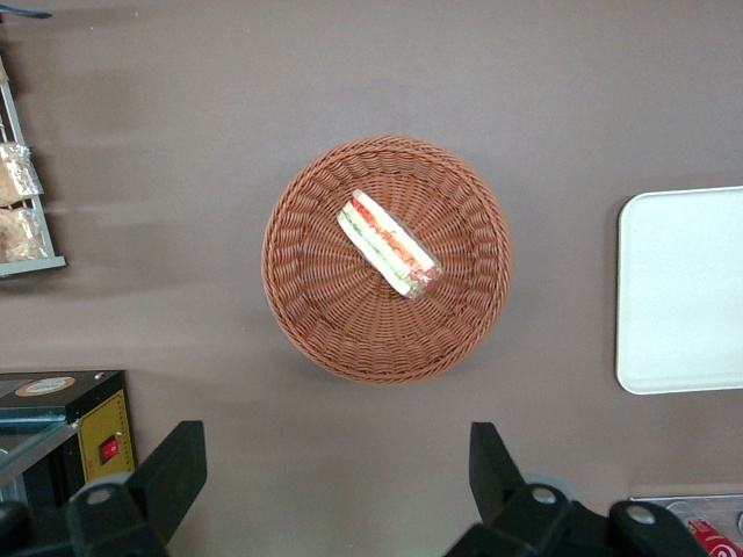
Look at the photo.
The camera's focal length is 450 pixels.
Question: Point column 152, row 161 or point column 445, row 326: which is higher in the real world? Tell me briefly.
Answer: Of point column 152, row 161 and point column 445, row 326, point column 445, row 326 is higher.

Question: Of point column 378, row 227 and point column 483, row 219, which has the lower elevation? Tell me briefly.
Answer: Of point column 378, row 227 and point column 483, row 219, point column 483, row 219 is lower.

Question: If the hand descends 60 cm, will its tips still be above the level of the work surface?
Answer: no

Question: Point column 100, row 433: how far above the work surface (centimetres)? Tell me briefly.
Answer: Point column 100, row 433 is 7.8 cm above the work surface.

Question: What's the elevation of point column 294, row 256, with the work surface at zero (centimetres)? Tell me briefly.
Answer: Point column 294, row 256 is 1.9 cm above the work surface.

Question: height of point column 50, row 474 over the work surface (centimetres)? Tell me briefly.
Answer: Point column 50, row 474 is 14.1 cm above the work surface.

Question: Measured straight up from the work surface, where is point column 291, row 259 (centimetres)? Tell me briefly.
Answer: Measured up from the work surface, point column 291, row 259 is at 2.3 cm.

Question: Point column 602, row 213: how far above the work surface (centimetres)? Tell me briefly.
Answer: Measured up from the work surface, point column 602, row 213 is at 0.0 cm.

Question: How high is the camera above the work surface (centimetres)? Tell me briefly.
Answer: The camera is 57.7 cm above the work surface.

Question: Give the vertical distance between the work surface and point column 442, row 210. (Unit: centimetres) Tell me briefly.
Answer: Relative to the work surface, the height of point column 442, row 210 is 1.5 cm.

